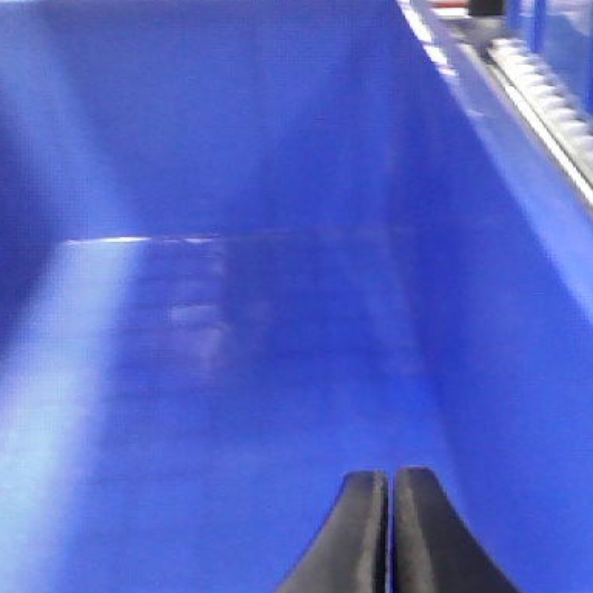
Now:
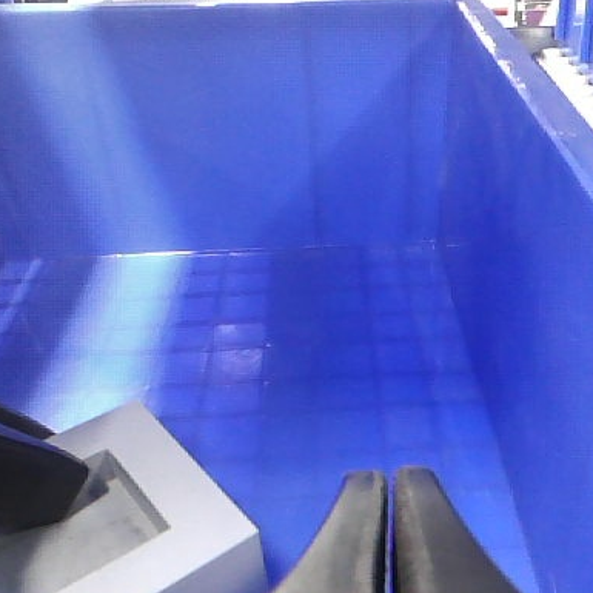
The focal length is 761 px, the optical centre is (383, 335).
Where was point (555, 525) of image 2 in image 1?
[490, 484]
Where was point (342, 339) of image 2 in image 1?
[295, 320]
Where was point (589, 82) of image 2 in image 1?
[537, 72]
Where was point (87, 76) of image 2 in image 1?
[37, 64]
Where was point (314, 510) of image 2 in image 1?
[268, 480]
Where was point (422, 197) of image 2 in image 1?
[372, 182]
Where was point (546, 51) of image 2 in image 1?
[496, 42]
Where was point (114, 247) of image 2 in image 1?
[69, 233]
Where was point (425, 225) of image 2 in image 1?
[376, 209]
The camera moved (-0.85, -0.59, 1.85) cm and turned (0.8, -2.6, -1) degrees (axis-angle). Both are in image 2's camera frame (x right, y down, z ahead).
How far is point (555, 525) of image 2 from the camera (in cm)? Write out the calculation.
Same point in image 1: (490, 484)
Lens distortion: small
Corrected for the turn = (490, 484) rotated by (-0.8, 2.6, 1) degrees = (523, 498)
Disparity in x = 523 - 555 = -32 px
Pixels from centre = 523 - 383 = 140 px
Depth = (focal length × move right - pixels from centre × move ahead) / disparity = (761 × (-0.85) - 140 × 1.85) / (-32) = (-646.85 - 259) / (-32) = -905.85 / (-32) = 28.3 cm
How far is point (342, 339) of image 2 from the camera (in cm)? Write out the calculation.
Same point in image 1: (295, 320)
Lens distortion: small
Corrected for the turn = (295, 320) rotated by (-0.8, 2.6, 1) degrees = (330, 329)
Disparity in x = 330 - 342 = -12 px
Pixels from centre = 330 - 383 = -53 px
Depth = (focal length × move right - pixels from centre × move ahead) / disparity = (761 × (-0.85) - (-53) × 1.85) / (-12) = (-646.85 - (-98.05)) / (-12) = -548.8 / (-12) = 45.7 cm
